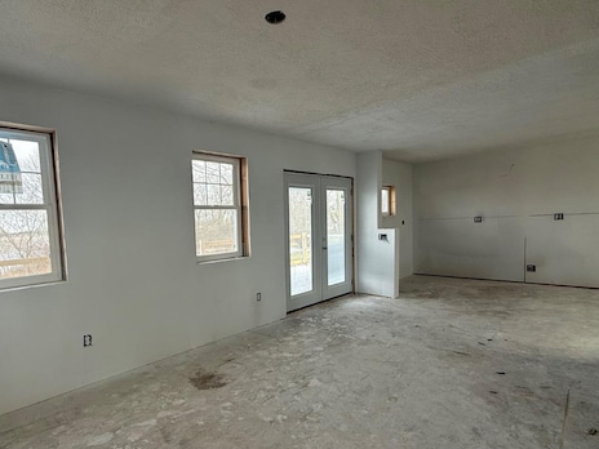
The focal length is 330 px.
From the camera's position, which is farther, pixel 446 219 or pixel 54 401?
pixel 446 219

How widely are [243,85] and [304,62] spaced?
606 millimetres

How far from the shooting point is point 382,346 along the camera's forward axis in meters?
3.71

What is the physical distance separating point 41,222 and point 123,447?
75.4 inches

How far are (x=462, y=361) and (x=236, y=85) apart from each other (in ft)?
11.0

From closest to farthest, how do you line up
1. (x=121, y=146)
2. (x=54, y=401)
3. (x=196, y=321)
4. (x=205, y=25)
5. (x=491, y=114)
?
(x=205, y=25), (x=54, y=401), (x=121, y=146), (x=196, y=321), (x=491, y=114)

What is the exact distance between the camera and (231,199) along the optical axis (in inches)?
165

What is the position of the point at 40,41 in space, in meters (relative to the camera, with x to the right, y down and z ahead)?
(-1.64, -1.15, 1.97)

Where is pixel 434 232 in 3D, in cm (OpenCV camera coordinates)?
(308, 24, 825)

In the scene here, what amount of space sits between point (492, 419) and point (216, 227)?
3.15 m

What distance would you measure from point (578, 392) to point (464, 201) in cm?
549

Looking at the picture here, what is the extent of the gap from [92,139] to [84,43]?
1.01 meters

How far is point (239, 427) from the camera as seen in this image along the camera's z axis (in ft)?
7.11

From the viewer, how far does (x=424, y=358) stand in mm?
3422

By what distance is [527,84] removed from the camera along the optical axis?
3.43m

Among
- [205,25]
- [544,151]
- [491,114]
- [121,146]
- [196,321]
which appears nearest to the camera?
[205,25]

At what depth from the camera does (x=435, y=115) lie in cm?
427

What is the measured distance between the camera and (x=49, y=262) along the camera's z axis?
2.60 m

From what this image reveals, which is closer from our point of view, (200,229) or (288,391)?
(288,391)

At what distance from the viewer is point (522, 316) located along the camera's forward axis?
486 cm

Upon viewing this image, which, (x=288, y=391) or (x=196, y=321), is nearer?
(x=288, y=391)

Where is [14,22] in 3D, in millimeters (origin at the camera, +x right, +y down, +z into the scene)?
(-1627, -1146, 1762)

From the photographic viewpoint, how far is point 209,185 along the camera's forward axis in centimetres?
392
